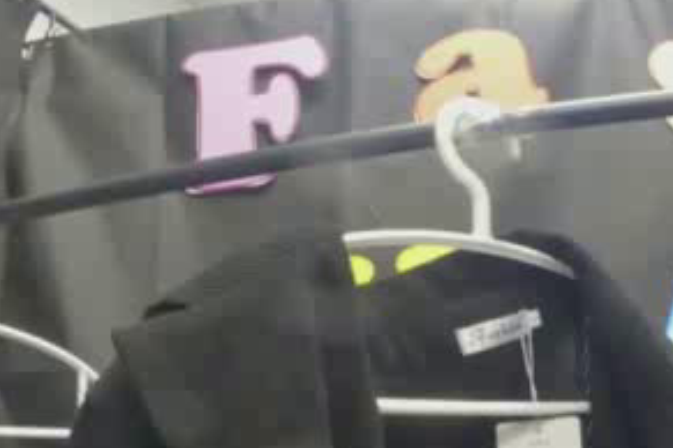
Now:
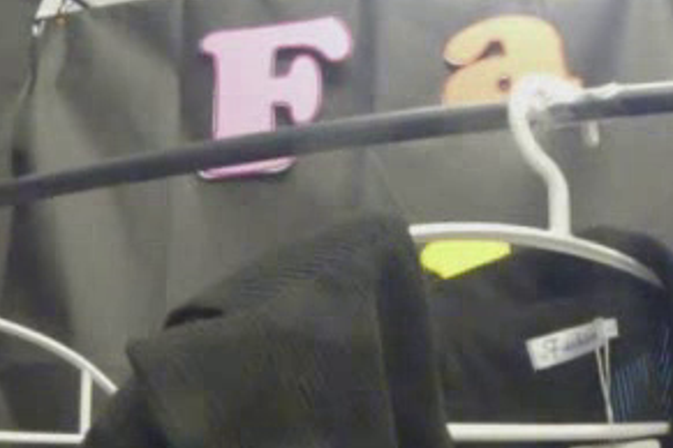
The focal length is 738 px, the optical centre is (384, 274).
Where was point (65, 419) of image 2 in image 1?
[61, 418]
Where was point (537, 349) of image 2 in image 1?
[466, 338]
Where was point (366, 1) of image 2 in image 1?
[340, 19]
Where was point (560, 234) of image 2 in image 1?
[483, 237]
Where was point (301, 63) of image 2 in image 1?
[279, 81]
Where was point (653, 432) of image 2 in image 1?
[576, 409]
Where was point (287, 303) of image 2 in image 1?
[241, 298]
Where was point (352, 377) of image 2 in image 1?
[292, 356]
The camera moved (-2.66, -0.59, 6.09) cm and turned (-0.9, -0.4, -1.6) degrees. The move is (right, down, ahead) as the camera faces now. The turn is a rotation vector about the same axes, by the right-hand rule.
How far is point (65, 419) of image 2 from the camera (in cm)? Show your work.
In image 1: (61, 418)
Lens distortion: too large to triangulate
Depth ≈ 106.2 cm
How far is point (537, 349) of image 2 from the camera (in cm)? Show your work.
In image 1: (466, 338)
Lens distortion: too large to triangulate
Depth ≈ 35.8 cm
